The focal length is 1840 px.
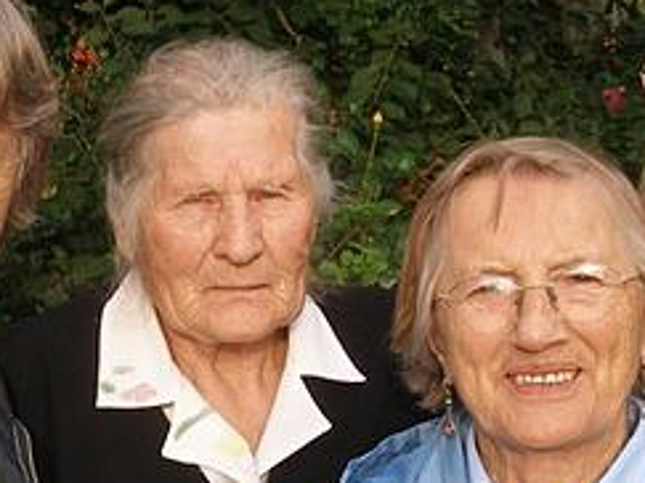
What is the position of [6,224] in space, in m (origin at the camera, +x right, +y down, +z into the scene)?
(-0.47, -0.03, 2.69)

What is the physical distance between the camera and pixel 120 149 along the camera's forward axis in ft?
9.87

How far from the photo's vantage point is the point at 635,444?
239 cm

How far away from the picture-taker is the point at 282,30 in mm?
4763

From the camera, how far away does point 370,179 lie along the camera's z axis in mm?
4367

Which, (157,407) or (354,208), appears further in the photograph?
(354,208)

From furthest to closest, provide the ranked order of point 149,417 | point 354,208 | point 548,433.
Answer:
point 354,208 > point 149,417 > point 548,433

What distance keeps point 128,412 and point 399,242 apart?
148 centimetres

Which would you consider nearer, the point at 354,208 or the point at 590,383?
the point at 590,383

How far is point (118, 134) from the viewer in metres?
3.01

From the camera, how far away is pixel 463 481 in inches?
95.1

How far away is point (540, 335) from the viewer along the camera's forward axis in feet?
7.65

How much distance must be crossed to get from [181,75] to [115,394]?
0.52 meters

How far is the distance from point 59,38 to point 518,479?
8.37 feet

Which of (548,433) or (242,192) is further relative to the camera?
(242,192)

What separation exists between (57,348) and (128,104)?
42 cm

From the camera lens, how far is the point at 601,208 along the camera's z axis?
7.96 feet

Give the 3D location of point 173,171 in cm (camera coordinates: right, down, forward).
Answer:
(-23, -11, 289)

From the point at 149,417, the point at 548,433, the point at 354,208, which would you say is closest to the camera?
the point at 548,433

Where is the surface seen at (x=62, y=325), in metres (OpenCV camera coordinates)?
(-0.42, 0.14, 2.97)

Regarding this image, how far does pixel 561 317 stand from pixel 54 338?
3.10ft

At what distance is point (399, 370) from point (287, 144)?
1.34ft

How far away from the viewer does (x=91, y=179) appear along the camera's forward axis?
13.8 ft
